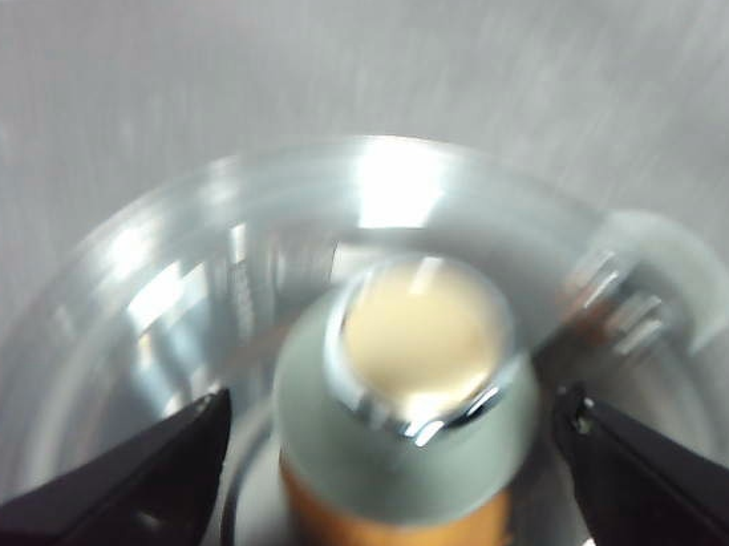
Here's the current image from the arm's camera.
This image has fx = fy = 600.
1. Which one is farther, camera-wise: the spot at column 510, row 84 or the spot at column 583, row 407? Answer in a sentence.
Of the spot at column 510, row 84 and the spot at column 583, row 407, the camera is farther from the spot at column 510, row 84.
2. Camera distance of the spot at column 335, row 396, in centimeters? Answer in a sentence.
The spot at column 335, row 396 sits 14.9 centimetres from the camera.
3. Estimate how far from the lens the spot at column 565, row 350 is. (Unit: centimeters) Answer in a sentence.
The spot at column 565, row 350 is at a depth of 24.2 centimetres.
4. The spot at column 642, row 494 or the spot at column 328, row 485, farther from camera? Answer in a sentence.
Comparing how far the spot at column 642, row 494 and the spot at column 328, row 485 are from the camera, the farther is the spot at column 328, row 485.
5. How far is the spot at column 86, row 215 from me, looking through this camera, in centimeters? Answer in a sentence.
The range from the camera to the spot at column 86, row 215 is 40.9 centimetres.
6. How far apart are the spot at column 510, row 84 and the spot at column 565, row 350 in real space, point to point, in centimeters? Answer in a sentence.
The 3D distance between the spot at column 510, row 84 and the spot at column 565, row 350 comes to 33.1 centimetres.
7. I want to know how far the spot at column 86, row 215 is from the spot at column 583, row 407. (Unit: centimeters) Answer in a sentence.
The spot at column 583, row 407 lies at a distance from the spot at column 86, row 215 of about 37.6 centimetres.
